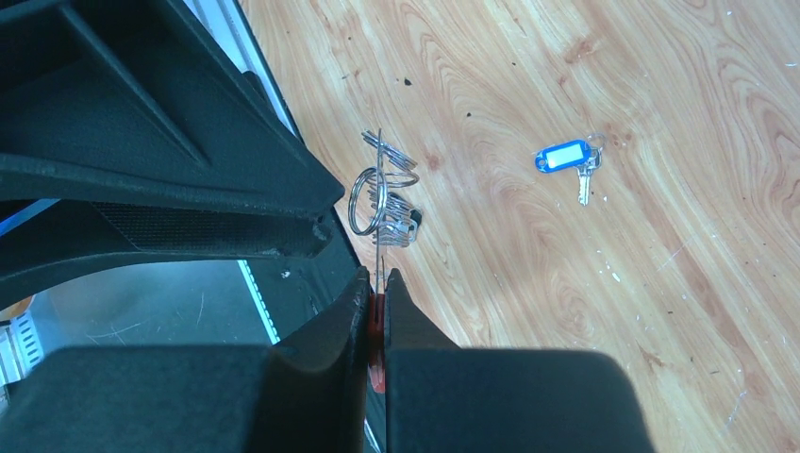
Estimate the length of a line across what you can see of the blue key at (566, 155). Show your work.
True size ≈ 4.9 cm
Endpoints: (535, 164), (590, 149)
Size in pixels = √((590 - 535)² + (164 - 149)²) = 57 px
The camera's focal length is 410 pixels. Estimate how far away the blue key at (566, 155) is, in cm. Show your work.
Depth = focal length · true size / size in pixels = 410 · 4.9 / 57 = 35.2 cm
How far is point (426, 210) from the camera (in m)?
0.41
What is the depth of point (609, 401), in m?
0.03
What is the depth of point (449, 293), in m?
0.40
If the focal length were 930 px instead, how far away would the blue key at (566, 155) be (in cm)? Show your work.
Depth = focal length · true size / size in pixels = 930 · 4.9 / 57 = 79.9 cm
